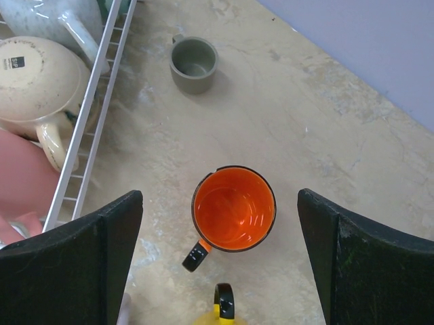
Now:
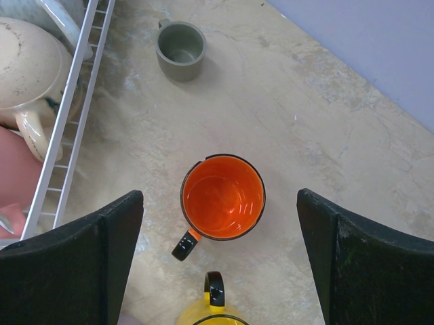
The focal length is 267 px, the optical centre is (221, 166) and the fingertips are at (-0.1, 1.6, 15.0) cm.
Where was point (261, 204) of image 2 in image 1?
[271, 215]
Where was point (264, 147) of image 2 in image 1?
[275, 159]
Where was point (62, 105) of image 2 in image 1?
[79, 117]
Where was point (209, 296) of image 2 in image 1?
[218, 308]
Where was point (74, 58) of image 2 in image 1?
[92, 73]
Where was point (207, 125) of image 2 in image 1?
[218, 137]
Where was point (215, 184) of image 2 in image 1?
[226, 195]
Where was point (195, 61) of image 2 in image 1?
[207, 74]
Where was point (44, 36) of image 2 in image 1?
[65, 53]
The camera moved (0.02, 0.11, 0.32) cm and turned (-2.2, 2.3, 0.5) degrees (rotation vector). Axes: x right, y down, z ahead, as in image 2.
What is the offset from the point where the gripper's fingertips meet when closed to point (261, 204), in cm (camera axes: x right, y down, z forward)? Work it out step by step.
In image 1: (271, 215)
Lens distortion: small
Without the rotation = (271, 215) rotated by (2.2, -2.3, -0.5) degrees = (260, 204)
Disparity in x = 260 - 261 = -1 px, too small to triangulate
Depth by eye ≈ 27.6 cm
Right of the camera = (x - centre x) * depth / focal length = (261 - 221) * 27.6 / 267 = 4.1 cm
Down from the camera = (y - centre y) * depth / focal length = (204 - 166) * 27.6 / 267 = 3.9 cm
Offset = (right, down, depth) - fingertips = (4.1, 3.9, 27.6) - (-0.1, 1.6, 15.0) = (4.2, 2.3, 12.6) cm
Is that point where the fingertips would close? no
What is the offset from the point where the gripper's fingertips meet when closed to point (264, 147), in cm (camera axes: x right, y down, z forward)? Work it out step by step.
In image 1: (275, 159)
Lens distortion: small
Without the rotation = (275, 159) rotated by (2.2, -2.3, -0.5) degrees = (264, 148)
Disparity in y = 148 - 147 = 1 px, too small to triangulate
Depth by eye ≈ 38.4 cm
Right of the camera = (x - centre x) * depth / focal length = (264 - 221) * 38.4 / 267 = 6.2 cm
Down from the camera = (y - centre y) * depth / focal length = (147 - 166) * 38.4 / 267 = -2.7 cm
Offset = (right, down, depth) - fingertips = (6.2, -2.7, 38.4) - (-0.1, 1.6, 15.0) = (6.3, -4.3, 23.4) cm
Is that point where the fingertips would close? no
